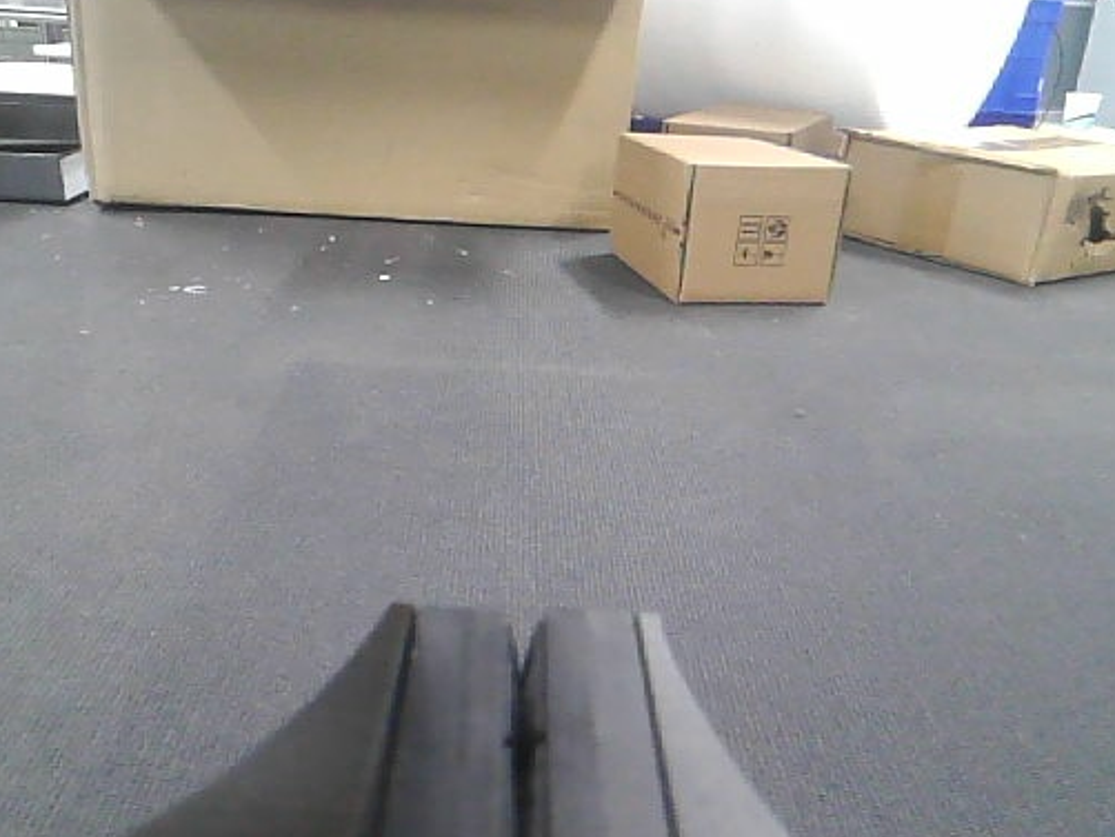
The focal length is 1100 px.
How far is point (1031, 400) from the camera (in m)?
0.612
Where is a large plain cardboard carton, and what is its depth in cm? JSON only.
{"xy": [463, 94], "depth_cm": 89.6}
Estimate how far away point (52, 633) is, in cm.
35.8
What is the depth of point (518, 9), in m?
0.878
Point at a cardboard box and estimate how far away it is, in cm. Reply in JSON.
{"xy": [729, 220], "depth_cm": 72.5}
